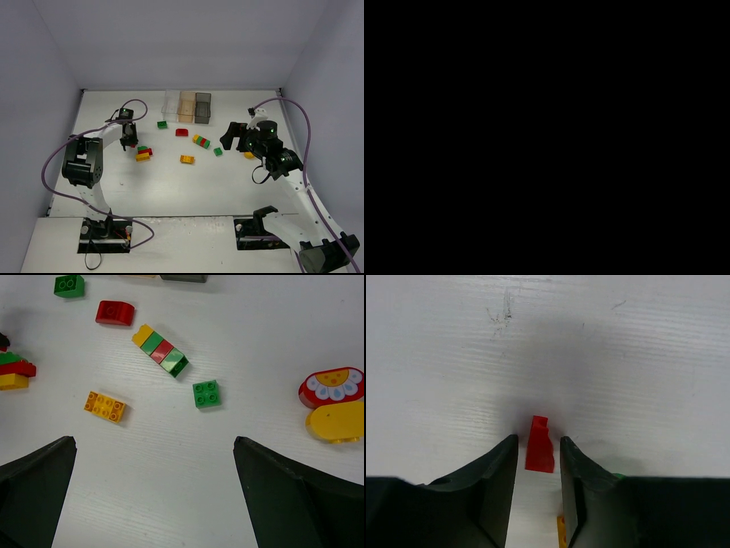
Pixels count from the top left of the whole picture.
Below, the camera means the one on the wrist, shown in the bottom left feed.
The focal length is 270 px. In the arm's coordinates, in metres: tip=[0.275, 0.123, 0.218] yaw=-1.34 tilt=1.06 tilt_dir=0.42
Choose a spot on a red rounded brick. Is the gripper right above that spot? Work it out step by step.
Red rounded brick: pixel (333, 385)
Spot straight below the gripper: (209, 446)
Error right in the image ≈ 0.143 m
Error up in the image ≈ 0.063 m
Image right, in the arm's axes = (cos(yaw), sin(yaw)) = (cos(-1.34), sin(-1.34)) = (0.229, -0.973)
Image up, in the arm's axes = (-sin(yaw), cos(yaw)) = (0.973, 0.229)
Move = error right * image right + error up * image up = 0.143 * (0.229, -0.973) + 0.063 * (0.973, 0.229) = (0.094, -0.125) m
Goal = tip + move = (0.275, 0.123) + (0.094, -0.125) = (0.369, -0.002) m
Length of the move = sqrt(0.094^2 + (-0.125)^2) = 0.156 m
Lined up (within 0.02 m)? 0.156 >= 0.02, so no
